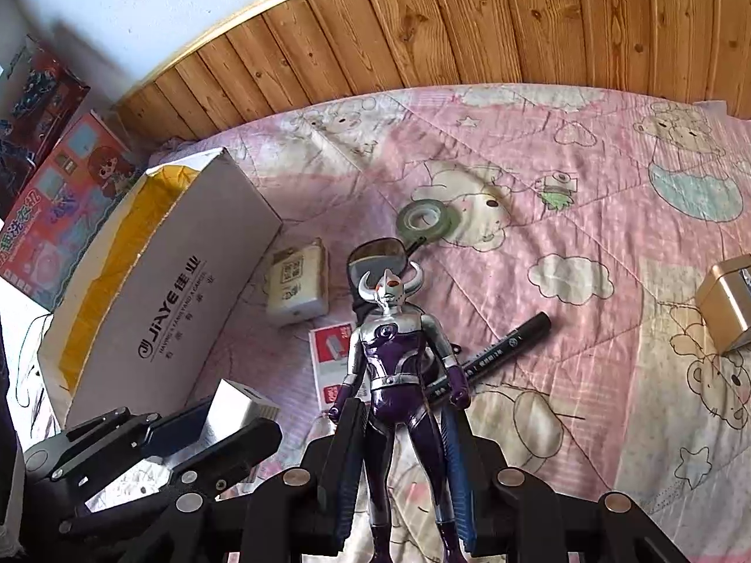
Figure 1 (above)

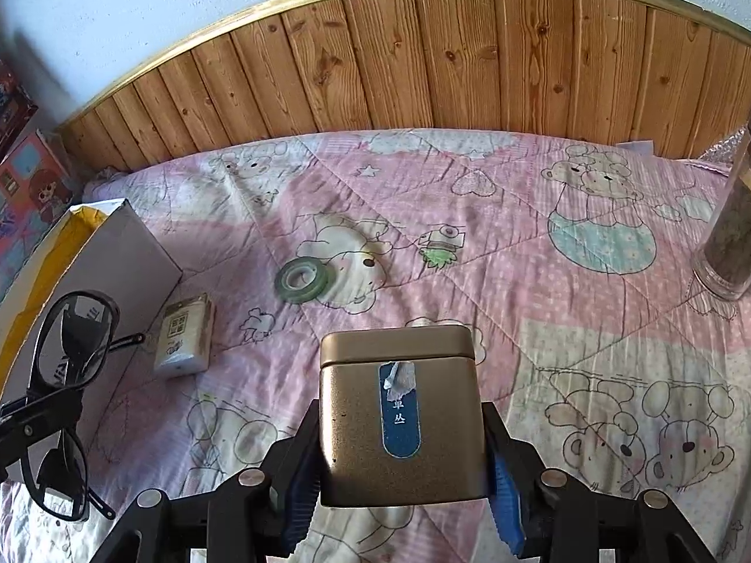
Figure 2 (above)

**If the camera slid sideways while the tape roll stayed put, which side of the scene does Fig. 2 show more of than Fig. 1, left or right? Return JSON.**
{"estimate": "right"}

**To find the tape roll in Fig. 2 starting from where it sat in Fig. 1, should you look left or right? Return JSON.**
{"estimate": "left"}

